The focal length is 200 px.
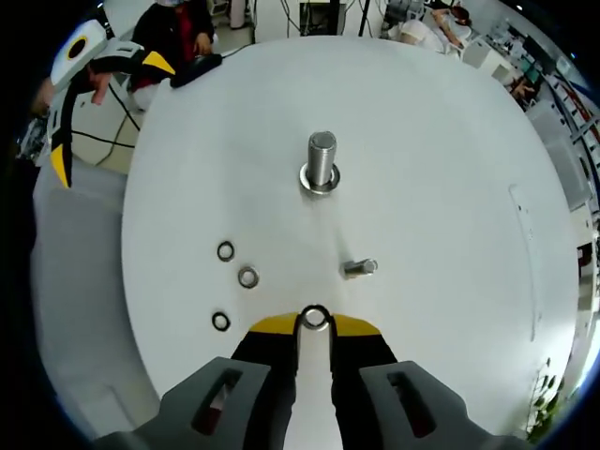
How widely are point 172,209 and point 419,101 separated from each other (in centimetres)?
36.6

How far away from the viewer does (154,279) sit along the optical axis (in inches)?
6.29

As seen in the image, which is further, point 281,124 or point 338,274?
point 281,124

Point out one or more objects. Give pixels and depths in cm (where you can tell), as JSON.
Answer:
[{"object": "washer", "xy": [316, 317], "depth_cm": 12.0}, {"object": "large upright bolt", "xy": [321, 161], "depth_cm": 13.4}, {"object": "small upright bolt", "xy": [361, 266]}]

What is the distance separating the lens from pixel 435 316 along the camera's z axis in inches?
5.87

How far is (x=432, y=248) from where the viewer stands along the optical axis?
0.17 metres

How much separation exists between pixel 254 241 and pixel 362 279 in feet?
0.32

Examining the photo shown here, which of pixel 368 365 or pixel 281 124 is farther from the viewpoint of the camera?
pixel 281 124

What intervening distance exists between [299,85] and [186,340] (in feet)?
1.10

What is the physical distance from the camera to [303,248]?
168 mm

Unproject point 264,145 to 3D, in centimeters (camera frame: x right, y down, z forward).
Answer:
(-4.5, -8.9, 19.6)

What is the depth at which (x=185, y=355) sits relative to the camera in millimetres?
140

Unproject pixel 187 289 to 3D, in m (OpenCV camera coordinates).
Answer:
(-0.112, 0.057, 0.158)

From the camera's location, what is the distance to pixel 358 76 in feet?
0.77

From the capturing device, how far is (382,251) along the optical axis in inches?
6.56

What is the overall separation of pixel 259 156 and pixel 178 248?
126mm

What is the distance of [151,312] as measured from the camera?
0.15 metres

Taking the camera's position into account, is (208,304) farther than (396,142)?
No
